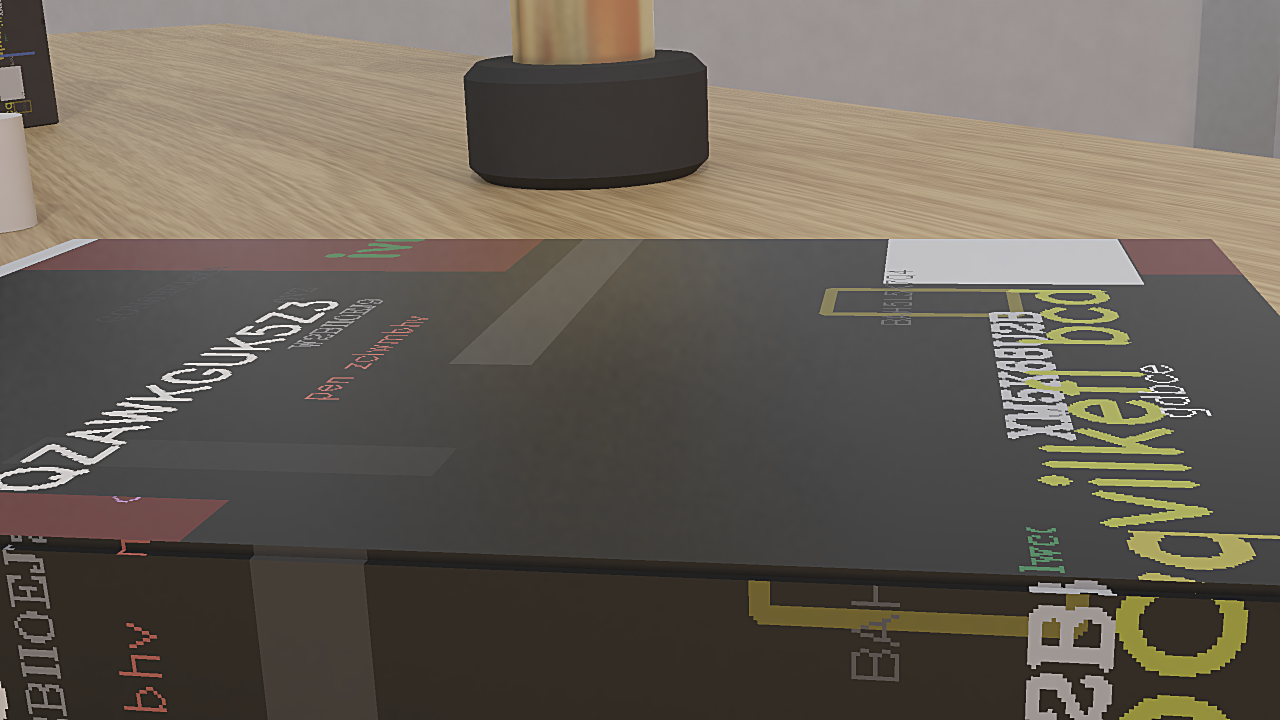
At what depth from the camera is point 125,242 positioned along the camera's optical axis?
274 millimetres

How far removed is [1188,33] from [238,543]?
286.4 centimetres

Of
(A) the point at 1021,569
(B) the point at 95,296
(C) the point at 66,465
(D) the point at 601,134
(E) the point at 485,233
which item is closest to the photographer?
(A) the point at 1021,569

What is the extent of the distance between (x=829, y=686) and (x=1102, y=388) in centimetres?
6.0

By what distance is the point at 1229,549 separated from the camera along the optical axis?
12.5 centimetres

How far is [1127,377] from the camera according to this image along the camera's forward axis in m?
0.172

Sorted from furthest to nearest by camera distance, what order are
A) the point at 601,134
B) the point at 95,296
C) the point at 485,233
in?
the point at 601,134
the point at 485,233
the point at 95,296

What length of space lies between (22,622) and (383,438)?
0.040 meters

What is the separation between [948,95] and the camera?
9.705ft

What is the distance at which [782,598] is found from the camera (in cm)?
12.4

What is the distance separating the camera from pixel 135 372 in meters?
0.189

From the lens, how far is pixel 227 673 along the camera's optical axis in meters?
0.136

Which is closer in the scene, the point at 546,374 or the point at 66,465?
the point at 66,465

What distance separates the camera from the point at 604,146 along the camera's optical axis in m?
0.432

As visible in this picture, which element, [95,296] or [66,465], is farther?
[95,296]

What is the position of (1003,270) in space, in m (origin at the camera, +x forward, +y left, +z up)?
(0.226, -0.054, 0.013)

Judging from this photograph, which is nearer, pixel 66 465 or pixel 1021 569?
pixel 1021 569

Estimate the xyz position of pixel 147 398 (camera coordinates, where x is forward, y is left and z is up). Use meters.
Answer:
(0.178, 0.058, -0.005)

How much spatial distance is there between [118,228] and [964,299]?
271 mm

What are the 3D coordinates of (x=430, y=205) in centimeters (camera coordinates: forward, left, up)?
(42.3, 5.9, 4.3)

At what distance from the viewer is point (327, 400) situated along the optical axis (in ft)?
0.572

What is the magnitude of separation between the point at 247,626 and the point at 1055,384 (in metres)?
0.092
